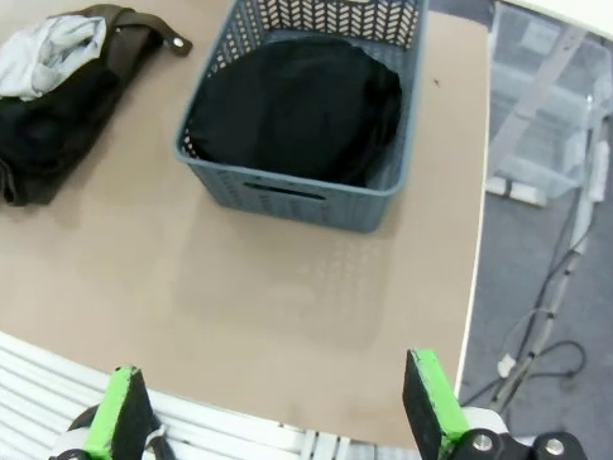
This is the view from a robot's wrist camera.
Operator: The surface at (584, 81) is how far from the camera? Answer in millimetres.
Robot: Looks like 1602 millimetres.
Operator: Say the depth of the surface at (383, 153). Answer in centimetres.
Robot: Around 54.1 centimetres.
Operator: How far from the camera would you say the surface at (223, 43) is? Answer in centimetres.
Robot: I'd say 48.3 centimetres.
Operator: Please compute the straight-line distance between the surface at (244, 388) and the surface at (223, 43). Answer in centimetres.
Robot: Just about 37.9 centimetres.
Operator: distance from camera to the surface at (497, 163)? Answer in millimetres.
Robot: Roughly 1365 millimetres from the viewpoint.
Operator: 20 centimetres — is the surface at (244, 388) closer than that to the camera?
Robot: No.
